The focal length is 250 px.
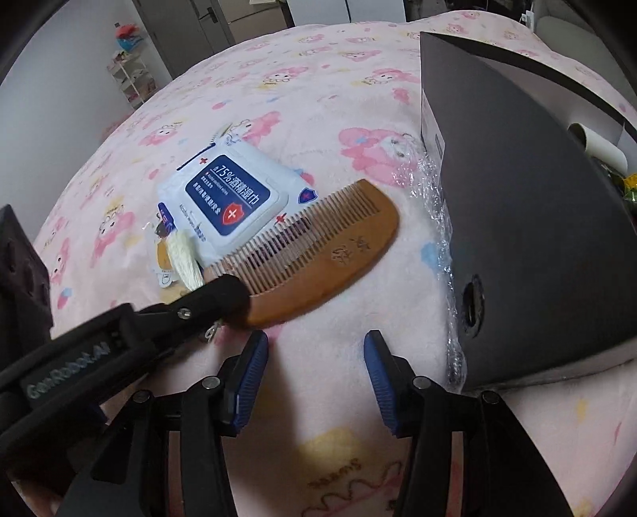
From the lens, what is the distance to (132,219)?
0.672 ft

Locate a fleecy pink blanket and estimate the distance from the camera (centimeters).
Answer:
(326, 99), 23.4 centimeters

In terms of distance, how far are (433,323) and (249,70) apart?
0.612 m

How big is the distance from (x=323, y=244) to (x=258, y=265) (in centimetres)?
3.8

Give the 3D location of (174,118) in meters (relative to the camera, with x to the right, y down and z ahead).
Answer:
(-0.273, -0.301, 0.352)

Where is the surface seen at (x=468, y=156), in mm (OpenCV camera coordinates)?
(69, -52, 85)

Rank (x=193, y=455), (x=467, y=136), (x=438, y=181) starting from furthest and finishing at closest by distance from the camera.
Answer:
(x=438, y=181), (x=467, y=136), (x=193, y=455)

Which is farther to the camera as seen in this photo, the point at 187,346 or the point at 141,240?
the point at 141,240

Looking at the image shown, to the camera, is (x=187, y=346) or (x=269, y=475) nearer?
(x=269, y=475)

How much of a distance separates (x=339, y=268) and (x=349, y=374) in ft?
0.177

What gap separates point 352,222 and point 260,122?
19.6 centimetres

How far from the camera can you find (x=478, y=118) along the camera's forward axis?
67 mm

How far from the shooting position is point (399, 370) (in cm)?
8.3

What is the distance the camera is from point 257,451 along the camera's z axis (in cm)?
9.5

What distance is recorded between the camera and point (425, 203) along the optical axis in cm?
14.1

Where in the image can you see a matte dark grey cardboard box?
[530,222]

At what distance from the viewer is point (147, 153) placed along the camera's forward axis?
285 millimetres

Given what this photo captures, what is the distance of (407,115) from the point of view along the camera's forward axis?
0.195 m

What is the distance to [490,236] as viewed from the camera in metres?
0.071
